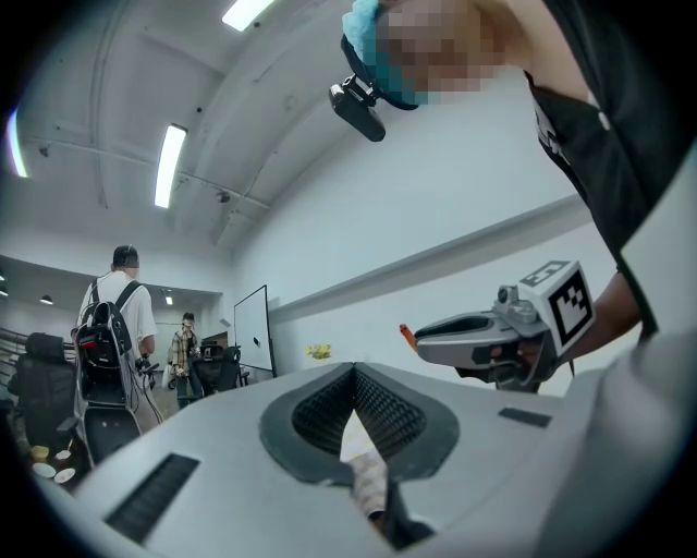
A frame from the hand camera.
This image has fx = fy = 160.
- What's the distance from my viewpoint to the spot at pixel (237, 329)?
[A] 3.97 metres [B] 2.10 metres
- [B] 2.10 metres
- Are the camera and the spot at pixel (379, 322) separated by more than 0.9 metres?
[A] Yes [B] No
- [A] Yes
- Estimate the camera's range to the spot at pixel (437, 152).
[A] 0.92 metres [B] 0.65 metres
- [A] 0.92 metres
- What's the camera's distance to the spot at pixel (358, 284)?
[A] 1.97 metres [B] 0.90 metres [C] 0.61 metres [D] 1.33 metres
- [D] 1.33 metres
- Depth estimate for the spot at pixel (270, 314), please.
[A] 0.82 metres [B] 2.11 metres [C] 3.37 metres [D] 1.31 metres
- [B] 2.11 metres
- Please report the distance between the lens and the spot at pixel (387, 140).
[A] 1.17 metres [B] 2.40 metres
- [A] 1.17 metres
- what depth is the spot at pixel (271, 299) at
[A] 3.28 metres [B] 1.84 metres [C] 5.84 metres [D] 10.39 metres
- [B] 1.84 metres
